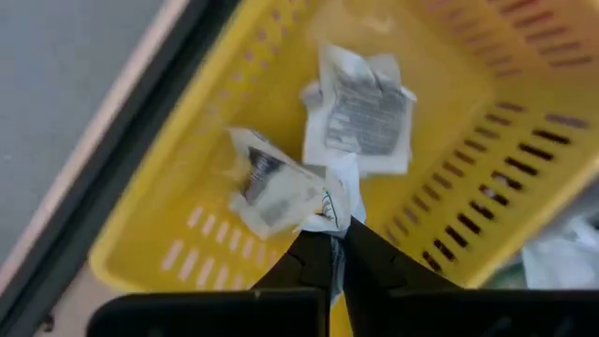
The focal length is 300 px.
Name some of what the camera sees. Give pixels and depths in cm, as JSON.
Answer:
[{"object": "yellow bin", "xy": [449, 140], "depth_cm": 14.1}, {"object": "white packet", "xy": [281, 187], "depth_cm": 13.3}]

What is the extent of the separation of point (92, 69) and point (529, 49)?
0.166 m

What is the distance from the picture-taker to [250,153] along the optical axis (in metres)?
0.132

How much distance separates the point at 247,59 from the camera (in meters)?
0.089

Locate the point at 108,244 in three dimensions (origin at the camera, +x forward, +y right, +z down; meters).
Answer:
(0.090, -0.058, 0.022)

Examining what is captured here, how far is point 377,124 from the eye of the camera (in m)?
0.128

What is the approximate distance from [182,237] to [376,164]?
0.087 m

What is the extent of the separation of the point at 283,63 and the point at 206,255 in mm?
84

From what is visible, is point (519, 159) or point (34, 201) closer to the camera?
point (519, 159)

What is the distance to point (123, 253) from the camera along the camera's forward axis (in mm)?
97

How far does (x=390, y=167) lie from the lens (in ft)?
0.442

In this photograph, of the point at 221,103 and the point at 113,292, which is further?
the point at 113,292

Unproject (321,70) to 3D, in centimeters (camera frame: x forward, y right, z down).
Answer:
(12.4, 0.8, -4.1)

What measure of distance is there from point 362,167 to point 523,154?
6.0 cm

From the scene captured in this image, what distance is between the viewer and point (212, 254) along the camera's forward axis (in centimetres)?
12.5

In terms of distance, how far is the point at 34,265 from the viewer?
5.34 inches

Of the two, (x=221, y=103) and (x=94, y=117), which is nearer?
(x=221, y=103)

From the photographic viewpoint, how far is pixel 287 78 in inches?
5.00
